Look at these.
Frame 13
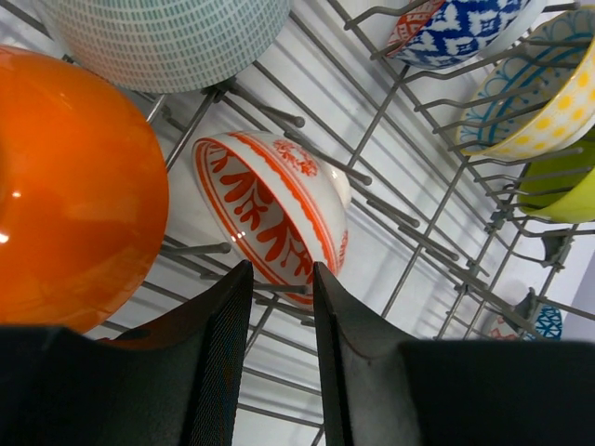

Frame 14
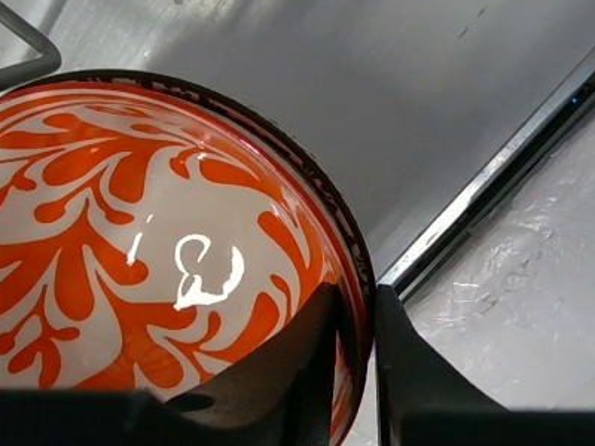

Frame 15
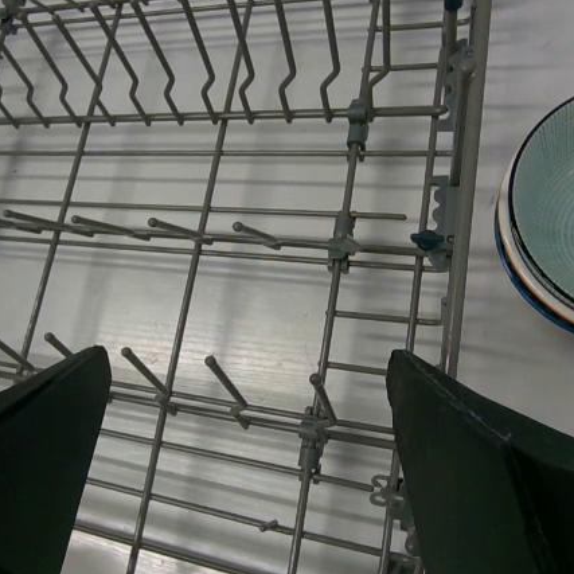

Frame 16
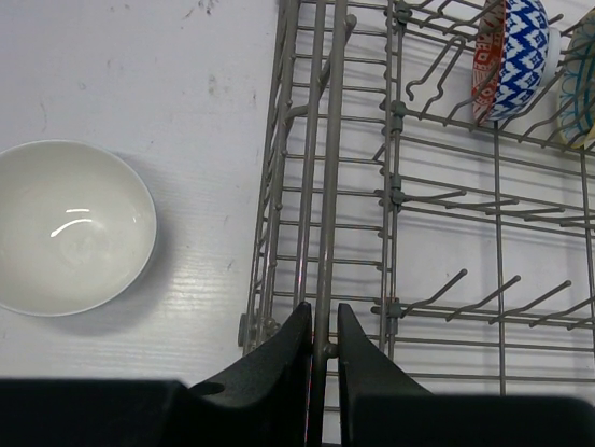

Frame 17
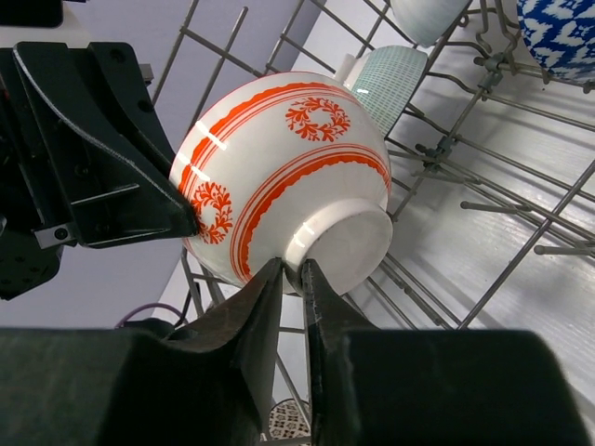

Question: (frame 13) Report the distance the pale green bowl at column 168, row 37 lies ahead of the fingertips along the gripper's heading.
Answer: 2.1 in along the approach axis.

